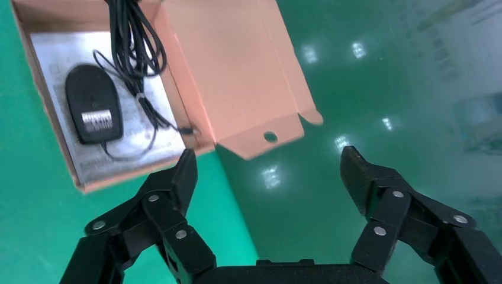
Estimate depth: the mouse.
326 mm
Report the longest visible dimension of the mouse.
110 mm
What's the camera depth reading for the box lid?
423 mm
